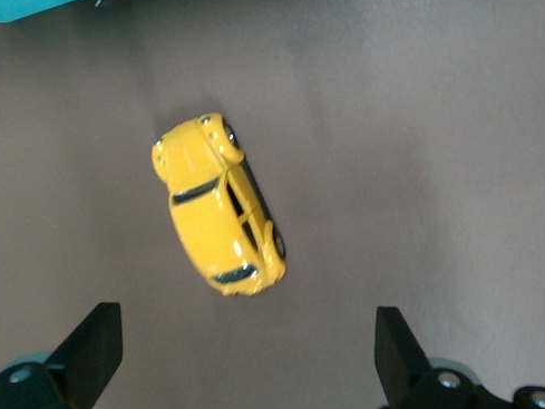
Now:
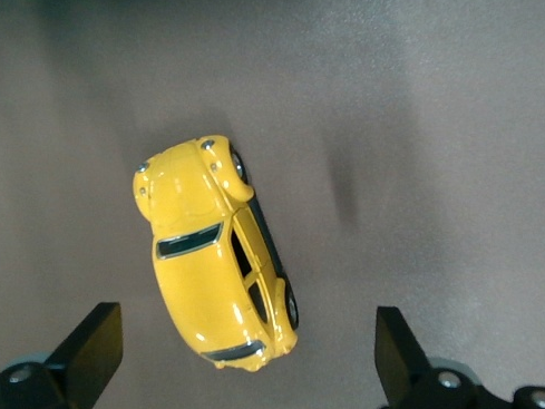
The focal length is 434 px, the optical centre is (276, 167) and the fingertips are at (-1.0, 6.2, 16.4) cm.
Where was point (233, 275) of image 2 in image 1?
[229, 214]
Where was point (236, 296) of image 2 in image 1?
[232, 230]
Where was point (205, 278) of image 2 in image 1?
[208, 218]
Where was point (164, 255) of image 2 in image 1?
[177, 204]
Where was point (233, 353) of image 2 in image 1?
[233, 276]
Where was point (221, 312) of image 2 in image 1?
[221, 243]
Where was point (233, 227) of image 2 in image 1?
[228, 180]
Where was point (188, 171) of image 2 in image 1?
[192, 141]
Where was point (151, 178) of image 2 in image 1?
[164, 149]
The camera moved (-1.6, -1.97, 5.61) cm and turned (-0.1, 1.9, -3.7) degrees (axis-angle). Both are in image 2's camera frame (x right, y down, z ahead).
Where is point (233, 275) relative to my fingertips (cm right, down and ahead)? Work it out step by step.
Same point in image 1: (229, 214)
Lens distortion: small
Corrected for the turn = (229, 214) rotated by (0.1, -1.9, 3.7) degrees = (211, 210)
Parallax in y = 210 − 275 = -65 px
Pixels from centre = 210 − 167 = 43 px
Depth = (focal length × move down − pixels from centre × move ahead) ÷ parallax = (434 × (-1.97) − 43 × 5.61) ÷ (-65) = (-854.98 − 241.23) ÷ (-65) = -1096.21 ÷ (-65) = 16.9 cm
Right of the camera = (x − centre x) × depth ÷ focal length = (233 − 276) × 16.9 ÷ 434 = -1.7 cm
Down from the camera = (y − centre y) × depth ÷ focal length = (275 − 167) × 16.9 ÷ 434 = 4.2 cm
From the fingertips = (right, down, depth) − fingertips = (-1.7, 4.2, 16.9) − (-1.0, 6.2, 16.4) = (-0.7, -2.0, 0.5) cm
Is that point where the fingertips would close? no
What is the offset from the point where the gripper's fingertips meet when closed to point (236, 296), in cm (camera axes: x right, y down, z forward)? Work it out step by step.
Same point in image 1: (232, 230)
Lens distortion: small
Corrected for the turn = (232, 230) rotated by (0.1, -1.9, 3.7) degrees = (213, 226)
Parallax in y = 226 − 296 = -70 px
Pixels from centre = 226 − 167 = 59 px
Depth = (focal length × move down − pixels from centre × move ahead) ÷ parallax = (434 × (-1.97) − 59 × 5.61) ÷ (-70) = (-854.98 − 330.99) ÷ (-70) = -1185.97 ÷ (-70) = 16.9 cm
Right of the camera = (x − centre x) × depth ÷ focal length = (236 − 276) × 16.9 ÷ 434 = -1.6 cm
Down from the camera = (y − centre y) × depth ÷ focal length = (296 − 167) × 16.9 ÷ 434 = 5.0 cm
From the fingertips = (right, down, depth) − fingertips = (-1.6, 5.0, 16.9) − (-1.0, 6.2, 16.4) = (-0.6, -1.2, 0.5) cm
Is that point where the fingertips would close? maybe
